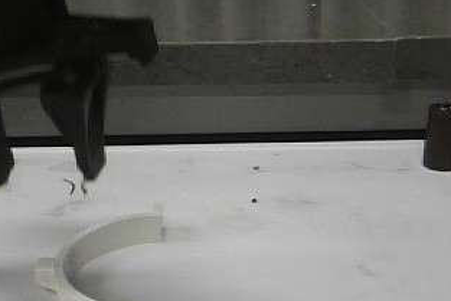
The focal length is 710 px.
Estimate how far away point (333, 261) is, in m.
0.46
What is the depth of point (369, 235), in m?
0.49
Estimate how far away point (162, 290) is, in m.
0.44
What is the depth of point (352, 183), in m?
0.58
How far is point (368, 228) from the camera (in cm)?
50.4
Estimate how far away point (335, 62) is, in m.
0.62
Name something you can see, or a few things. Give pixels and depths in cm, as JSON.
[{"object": "dark brown cylindrical coupling", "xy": [443, 138], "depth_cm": 57.8}]
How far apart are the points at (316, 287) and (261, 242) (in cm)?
6.7
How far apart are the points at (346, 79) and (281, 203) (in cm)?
15.0
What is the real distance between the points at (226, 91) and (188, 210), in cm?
15.7
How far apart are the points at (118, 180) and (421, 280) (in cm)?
26.3
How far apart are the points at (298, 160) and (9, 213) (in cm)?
25.0
